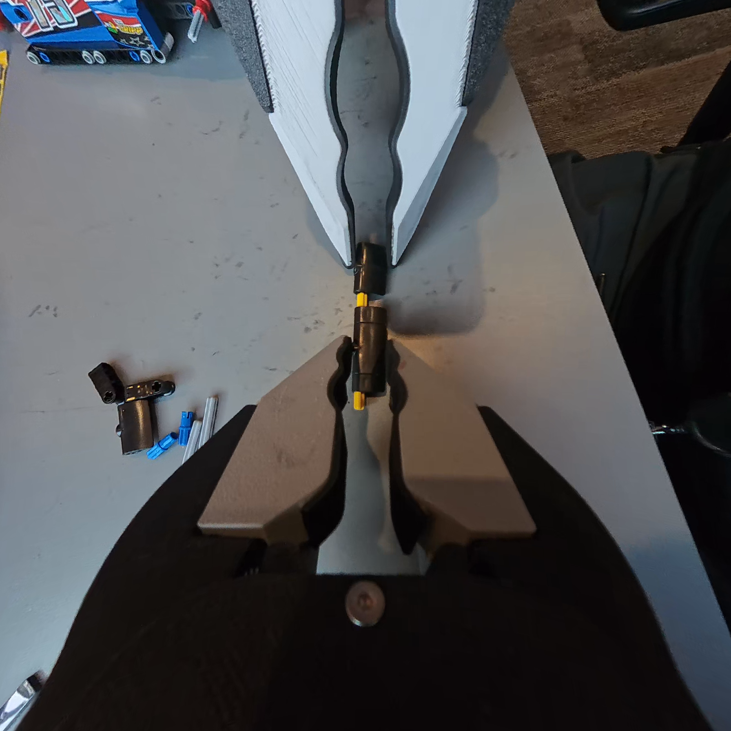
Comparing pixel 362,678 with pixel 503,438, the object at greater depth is pixel 503,438.
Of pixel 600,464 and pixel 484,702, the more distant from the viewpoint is pixel 600,464.
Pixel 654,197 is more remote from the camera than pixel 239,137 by 3.9 cm.
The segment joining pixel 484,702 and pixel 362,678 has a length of 1.5 cm.
